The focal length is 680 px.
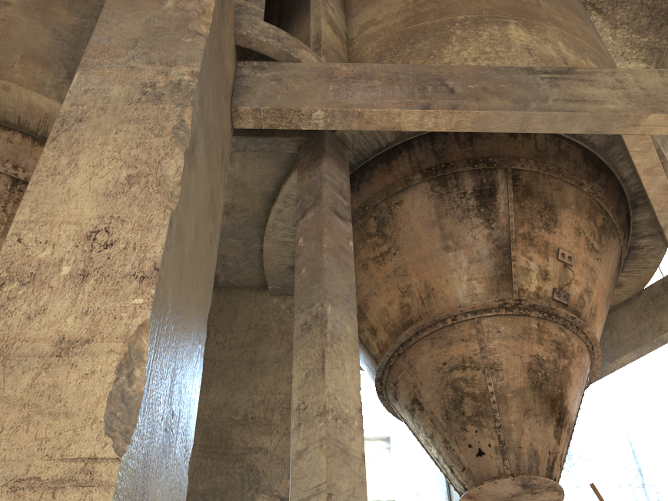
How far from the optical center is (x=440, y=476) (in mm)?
37519

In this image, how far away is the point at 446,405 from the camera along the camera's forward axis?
5273mm

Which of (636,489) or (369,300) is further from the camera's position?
(636,489)

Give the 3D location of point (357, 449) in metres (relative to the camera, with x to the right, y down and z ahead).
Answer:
(0.13, 1.14, 3.79)

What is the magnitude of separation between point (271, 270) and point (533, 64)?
311cm

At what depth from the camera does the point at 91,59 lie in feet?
12.1

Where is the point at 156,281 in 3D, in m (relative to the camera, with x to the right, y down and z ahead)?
(-0.67, 0.12, 2.55)

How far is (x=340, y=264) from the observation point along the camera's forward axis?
15.8 feet

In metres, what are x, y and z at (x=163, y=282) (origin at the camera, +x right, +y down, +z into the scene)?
(-0.67, 0.13, 2.65)

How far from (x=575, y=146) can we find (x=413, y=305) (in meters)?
2.02

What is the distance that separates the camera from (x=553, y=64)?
232 inches

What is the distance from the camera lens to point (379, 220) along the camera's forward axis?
598cm

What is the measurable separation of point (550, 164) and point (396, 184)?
4.27 ft

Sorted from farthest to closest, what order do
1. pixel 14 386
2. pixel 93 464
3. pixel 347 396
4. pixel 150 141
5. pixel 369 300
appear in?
1. pixel 369 300
2. pixel 347 396
3. pixel 150 141
4. pixel 14 386
5. pixel 93 464

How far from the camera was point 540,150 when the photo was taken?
5906mm

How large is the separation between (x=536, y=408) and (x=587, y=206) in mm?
1904

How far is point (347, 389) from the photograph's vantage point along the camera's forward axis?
4.05 meters

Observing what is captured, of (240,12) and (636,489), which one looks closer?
(240,12)

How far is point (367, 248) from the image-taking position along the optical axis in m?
6.02

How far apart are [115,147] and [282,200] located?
335 centimetres

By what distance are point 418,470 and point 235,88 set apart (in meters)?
42.7

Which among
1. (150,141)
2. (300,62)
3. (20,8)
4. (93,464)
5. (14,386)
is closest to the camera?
(93,464)

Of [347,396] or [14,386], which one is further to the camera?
[347,396]
